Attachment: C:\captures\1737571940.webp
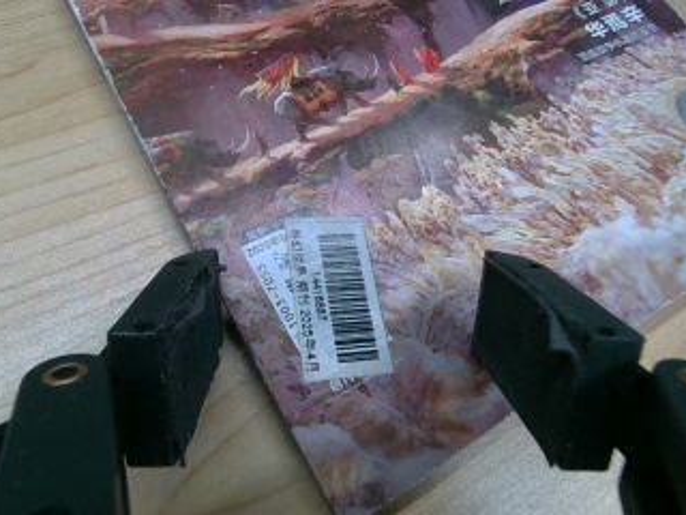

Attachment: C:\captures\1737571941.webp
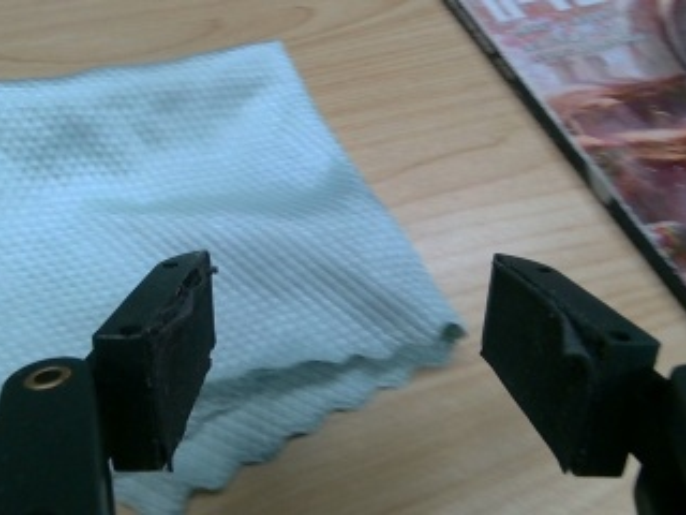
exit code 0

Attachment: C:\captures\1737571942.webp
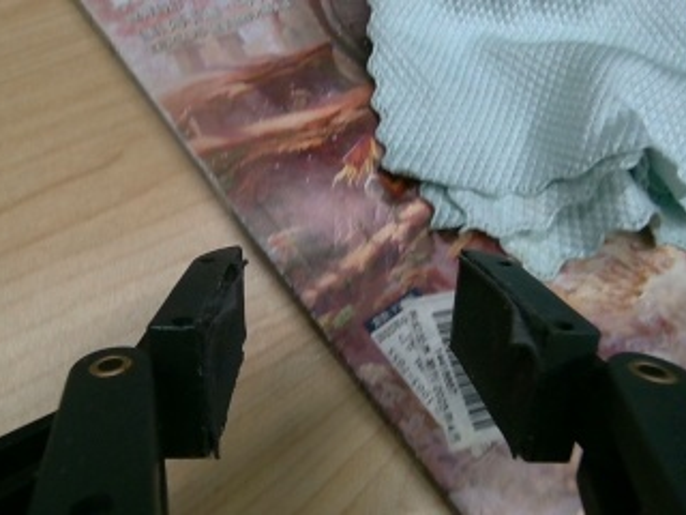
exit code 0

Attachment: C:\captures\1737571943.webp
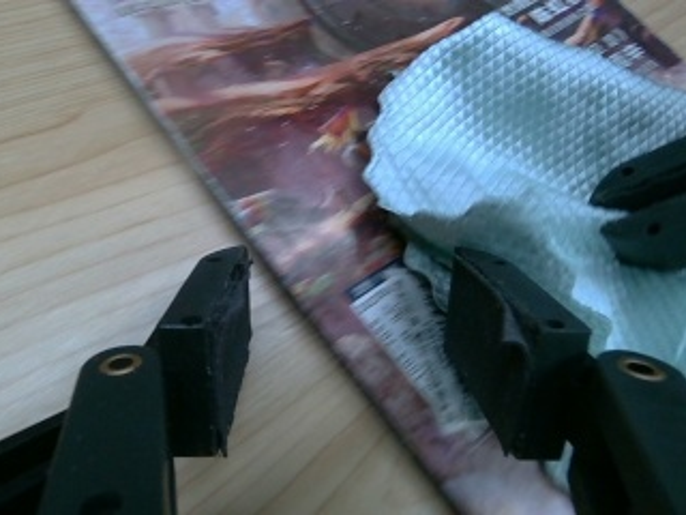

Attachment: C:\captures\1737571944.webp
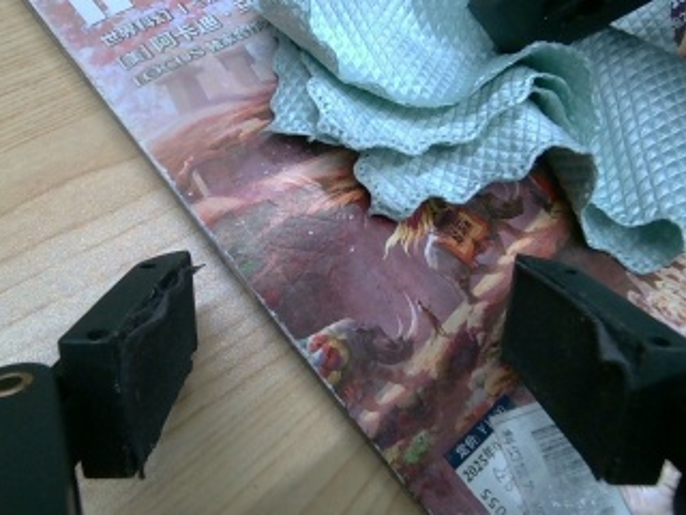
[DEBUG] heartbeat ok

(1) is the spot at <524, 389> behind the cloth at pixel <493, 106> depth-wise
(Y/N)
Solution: N
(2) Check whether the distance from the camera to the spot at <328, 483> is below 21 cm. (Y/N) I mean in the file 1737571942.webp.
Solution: Y
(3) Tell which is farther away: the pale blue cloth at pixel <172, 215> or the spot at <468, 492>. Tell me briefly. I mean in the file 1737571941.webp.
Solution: The pale blue cloth at pixel <172, 215> lies farther out.
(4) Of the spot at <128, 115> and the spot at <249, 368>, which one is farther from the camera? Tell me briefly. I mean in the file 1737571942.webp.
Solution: The more distant is the spot at <128, 115>.
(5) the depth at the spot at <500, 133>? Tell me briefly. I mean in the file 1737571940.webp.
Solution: The camera is 12.6 cm from the spot at <500, 133>.
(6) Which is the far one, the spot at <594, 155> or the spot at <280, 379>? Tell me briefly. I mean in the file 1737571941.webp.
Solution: The spot at <594, 155>, it's more distant.
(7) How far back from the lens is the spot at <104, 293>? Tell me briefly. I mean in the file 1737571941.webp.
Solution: The spot at <104, 293> sits about 13.3 cm away.
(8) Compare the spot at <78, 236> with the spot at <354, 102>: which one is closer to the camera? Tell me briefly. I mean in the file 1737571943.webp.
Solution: Closer: the spot at <78, 236>
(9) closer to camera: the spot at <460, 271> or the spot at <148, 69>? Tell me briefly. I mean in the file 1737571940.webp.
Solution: Should be the spot at <460, 271>.
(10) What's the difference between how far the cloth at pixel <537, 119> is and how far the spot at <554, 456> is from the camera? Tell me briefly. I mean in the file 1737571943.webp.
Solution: Estimated 5.2 cm.
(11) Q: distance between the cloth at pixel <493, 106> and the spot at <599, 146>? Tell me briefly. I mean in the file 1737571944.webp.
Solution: About 3.4 cm.
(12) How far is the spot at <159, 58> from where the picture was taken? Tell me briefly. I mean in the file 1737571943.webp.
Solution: 13.9 cm or so.
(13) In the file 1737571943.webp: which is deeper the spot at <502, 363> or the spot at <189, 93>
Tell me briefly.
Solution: the spot at <189, 93>
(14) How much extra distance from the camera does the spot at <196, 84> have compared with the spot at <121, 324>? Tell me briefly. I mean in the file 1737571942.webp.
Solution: The spot at <196, 84> sits 3.4 cm further back.
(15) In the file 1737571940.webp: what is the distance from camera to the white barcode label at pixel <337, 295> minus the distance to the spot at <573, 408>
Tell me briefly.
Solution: 2.5 cm.
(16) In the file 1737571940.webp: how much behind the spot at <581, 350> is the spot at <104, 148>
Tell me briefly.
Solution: Estimated 5.2 cm.
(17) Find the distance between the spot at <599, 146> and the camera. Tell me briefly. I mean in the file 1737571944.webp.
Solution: About 13.5 cm.
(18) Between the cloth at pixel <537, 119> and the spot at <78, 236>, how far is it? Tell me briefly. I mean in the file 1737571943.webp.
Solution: Just about 12.1 cm.
